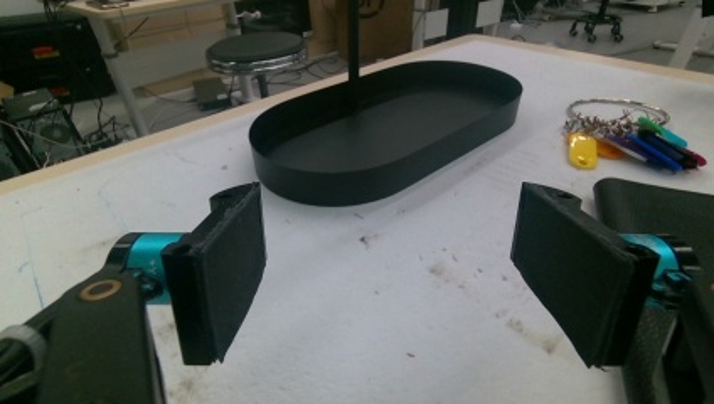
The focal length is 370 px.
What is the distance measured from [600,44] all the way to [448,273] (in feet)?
11.023

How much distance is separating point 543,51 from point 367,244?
519 mm

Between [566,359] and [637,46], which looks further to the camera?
[637,46]

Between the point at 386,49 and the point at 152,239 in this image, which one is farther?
the point at 386,49

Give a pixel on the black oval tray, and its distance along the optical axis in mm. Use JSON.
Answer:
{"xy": [383, 133], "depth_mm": 359}

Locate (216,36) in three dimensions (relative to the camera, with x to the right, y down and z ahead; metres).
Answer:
(-0.639, -0.755, 1.666)

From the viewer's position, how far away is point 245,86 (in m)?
1.932

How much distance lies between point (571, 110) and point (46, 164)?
1.597 metres

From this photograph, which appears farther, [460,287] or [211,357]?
[460,287]

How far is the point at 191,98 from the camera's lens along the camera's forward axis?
2135 mm

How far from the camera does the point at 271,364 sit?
0.172 metres

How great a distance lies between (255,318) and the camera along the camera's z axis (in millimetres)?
193

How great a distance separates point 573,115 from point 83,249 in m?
0.446

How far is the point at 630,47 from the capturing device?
2668 mm

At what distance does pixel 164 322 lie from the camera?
193mm

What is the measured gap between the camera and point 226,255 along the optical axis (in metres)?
0.079

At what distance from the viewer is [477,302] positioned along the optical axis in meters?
0.197

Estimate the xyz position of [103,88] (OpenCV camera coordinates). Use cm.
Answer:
(-150.9, -67.2, 216.6)
